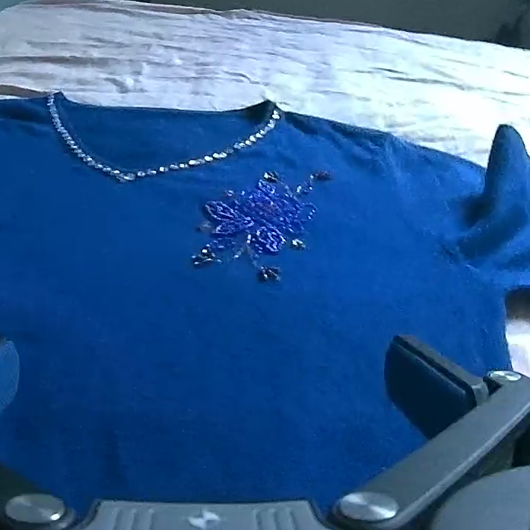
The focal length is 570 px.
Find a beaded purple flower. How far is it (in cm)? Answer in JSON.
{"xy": [253, 222], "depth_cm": 31.0}
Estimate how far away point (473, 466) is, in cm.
6.5
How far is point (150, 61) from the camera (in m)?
0.567
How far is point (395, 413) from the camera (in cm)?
19.7
